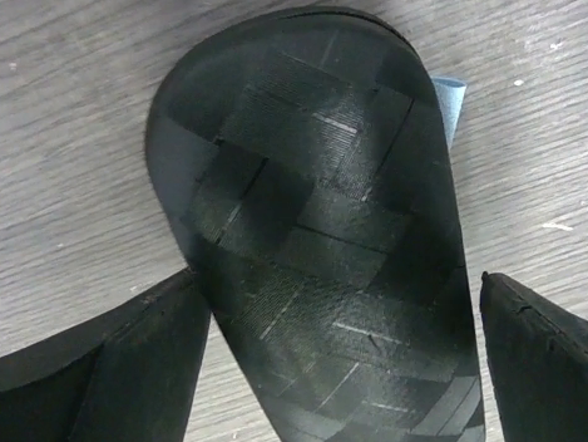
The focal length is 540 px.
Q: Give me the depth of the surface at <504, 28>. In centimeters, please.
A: 12 cm
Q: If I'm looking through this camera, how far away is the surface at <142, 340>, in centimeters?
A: 11 cm
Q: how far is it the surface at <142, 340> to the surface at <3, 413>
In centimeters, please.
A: 4 cm
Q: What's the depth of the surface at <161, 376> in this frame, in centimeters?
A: 12 cm
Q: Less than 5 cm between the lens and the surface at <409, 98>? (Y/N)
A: N
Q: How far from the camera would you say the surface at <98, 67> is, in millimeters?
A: 128 mm
